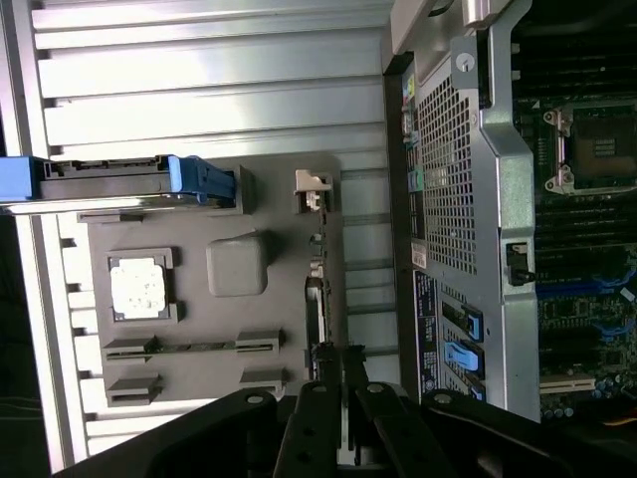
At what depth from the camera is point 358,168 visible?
0.339m

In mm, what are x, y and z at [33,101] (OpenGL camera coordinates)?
(-245, 123, -334)

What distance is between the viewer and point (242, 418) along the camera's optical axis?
0.309ft

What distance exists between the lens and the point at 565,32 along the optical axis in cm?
31.2

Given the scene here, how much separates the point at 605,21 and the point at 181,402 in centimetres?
47.3

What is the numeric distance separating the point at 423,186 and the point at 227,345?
0.675ft

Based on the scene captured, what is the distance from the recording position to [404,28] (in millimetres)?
247

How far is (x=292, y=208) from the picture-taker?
338 millimetres

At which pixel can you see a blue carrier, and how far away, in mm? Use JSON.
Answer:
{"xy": [194, 178], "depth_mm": 189}

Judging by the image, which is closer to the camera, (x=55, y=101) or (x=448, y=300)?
(x=448, y=300)

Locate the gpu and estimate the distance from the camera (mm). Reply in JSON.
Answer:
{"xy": [318, 300], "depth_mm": 266}

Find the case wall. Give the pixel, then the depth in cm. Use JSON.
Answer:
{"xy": [453, 190], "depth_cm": 23.0}

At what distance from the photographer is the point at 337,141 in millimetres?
337

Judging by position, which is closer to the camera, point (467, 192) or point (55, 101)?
point (467, 192)

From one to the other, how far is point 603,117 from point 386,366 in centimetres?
27.9

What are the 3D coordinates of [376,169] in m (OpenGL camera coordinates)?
(0.051, 0.064, -0.338)

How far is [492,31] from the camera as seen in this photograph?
183 millimetres

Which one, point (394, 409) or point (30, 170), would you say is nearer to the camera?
point (394, 409)

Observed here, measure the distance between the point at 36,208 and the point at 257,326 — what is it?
0.198 meters

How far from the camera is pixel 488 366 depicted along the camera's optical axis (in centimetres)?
19.7
